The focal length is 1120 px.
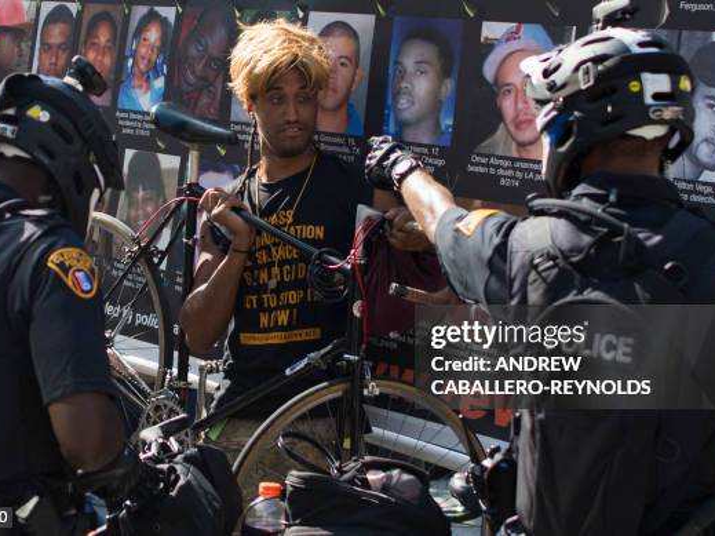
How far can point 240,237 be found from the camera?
4310 mm

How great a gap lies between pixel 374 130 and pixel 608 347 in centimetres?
246

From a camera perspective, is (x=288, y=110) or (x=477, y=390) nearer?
(x=477, y=390)

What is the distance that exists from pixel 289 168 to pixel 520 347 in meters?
2.08

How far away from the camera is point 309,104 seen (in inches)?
173

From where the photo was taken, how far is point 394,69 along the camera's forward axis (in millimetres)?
4648

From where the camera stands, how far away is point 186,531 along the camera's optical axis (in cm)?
262

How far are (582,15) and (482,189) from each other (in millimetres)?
749

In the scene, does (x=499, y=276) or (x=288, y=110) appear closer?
(x=499, y=276)

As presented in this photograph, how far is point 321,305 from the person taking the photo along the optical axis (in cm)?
441

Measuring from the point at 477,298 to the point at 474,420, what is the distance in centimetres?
192

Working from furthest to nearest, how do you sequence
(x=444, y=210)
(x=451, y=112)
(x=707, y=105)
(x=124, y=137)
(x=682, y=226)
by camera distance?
1. (x=124, y=137)
2. (x=451, y=112)
3. (x=707, y=105)
4. (x=444, y=210)
5. (x=682, y=226)

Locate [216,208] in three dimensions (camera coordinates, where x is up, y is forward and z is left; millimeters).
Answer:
(230, 4355, 546)

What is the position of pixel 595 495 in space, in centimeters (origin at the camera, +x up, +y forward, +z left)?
(-48, 236, -50)

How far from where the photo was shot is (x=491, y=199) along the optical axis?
14.2 ft

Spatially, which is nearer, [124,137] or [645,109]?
[645,109]

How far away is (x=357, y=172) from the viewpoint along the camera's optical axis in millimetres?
4477

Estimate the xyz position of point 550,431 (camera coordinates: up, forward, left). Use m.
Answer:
(-0.35, 2.43, -0.42)

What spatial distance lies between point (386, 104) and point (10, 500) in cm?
266

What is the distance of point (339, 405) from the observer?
14.0 feet

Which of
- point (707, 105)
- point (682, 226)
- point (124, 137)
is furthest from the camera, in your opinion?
point (124, 137)

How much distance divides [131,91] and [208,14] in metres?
0.74

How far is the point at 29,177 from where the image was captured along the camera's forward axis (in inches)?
106
